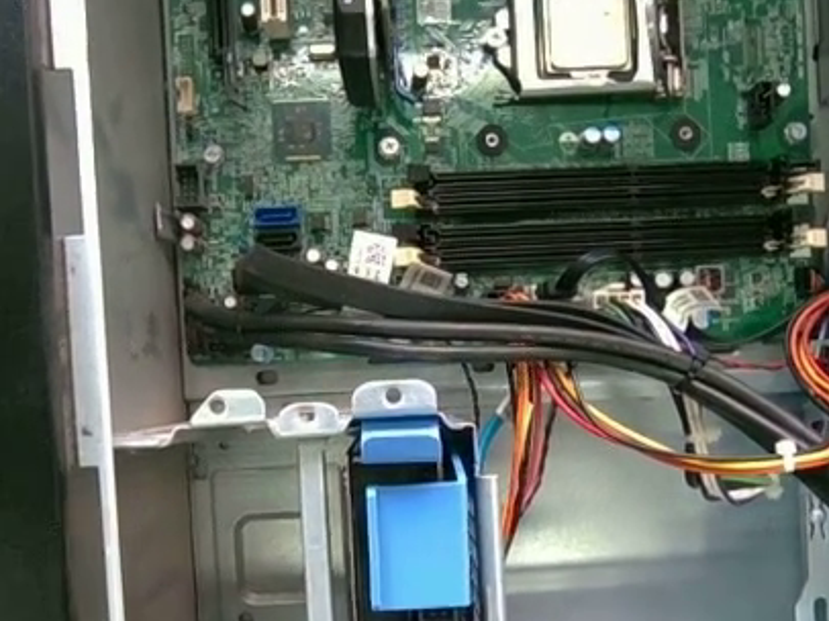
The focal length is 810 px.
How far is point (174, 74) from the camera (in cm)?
30.2
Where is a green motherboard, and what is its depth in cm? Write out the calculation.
Position in the image: (268, 129)
Endpoints: (170, 106), (807, 87)
Apparent size = √((807 - 170)² + (106 - 87)²) = 637 px
True size ≈ 24.6 cm
Depth = focal length × true size / apparent size = 810 × 24.6 / 637 = 31.3 cm
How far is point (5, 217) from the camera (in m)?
0.147
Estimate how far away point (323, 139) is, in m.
0.305
